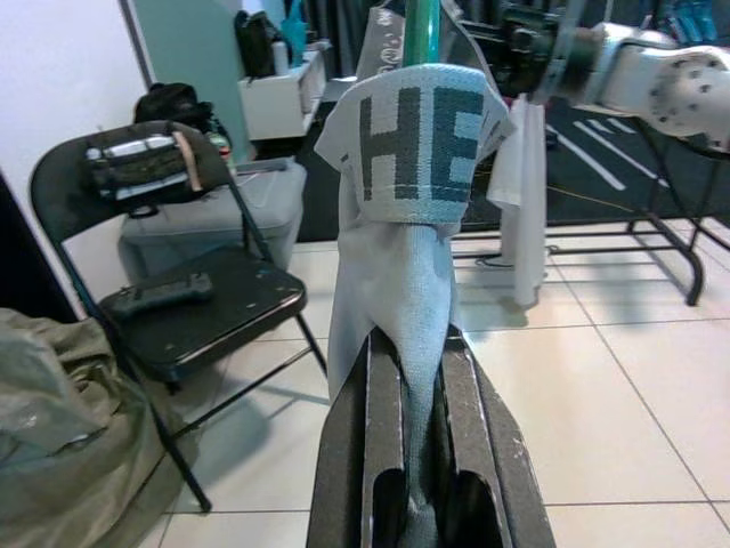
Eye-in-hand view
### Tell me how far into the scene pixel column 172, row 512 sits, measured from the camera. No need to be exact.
About 99 centimetres

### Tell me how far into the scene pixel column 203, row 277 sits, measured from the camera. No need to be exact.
About 104 centimetres

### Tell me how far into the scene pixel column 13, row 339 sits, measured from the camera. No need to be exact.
About 78 centimetres

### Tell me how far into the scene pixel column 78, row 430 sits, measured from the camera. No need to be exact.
About 81 centimetres

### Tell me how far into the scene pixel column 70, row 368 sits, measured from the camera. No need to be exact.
About 88 centimetres

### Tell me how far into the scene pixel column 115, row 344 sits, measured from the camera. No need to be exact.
About 93 centimetres

